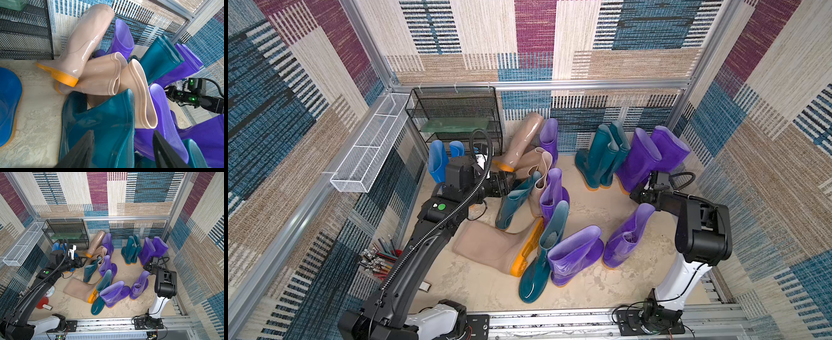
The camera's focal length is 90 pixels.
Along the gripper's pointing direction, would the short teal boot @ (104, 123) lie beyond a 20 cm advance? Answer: nope
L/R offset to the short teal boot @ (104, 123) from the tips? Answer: 4.7 cm to the left
